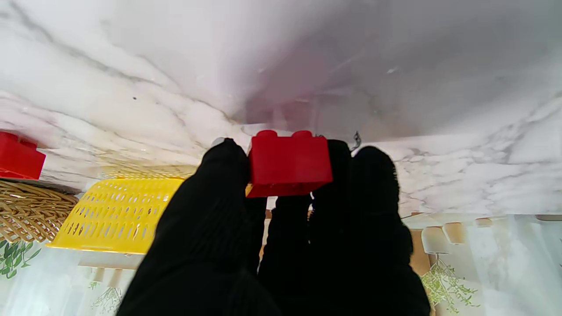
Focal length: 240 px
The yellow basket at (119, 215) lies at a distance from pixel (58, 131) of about 8.7 cm.
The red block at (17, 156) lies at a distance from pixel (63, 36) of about 13.3 cm.
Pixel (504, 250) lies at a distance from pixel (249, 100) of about 87.6 cm.
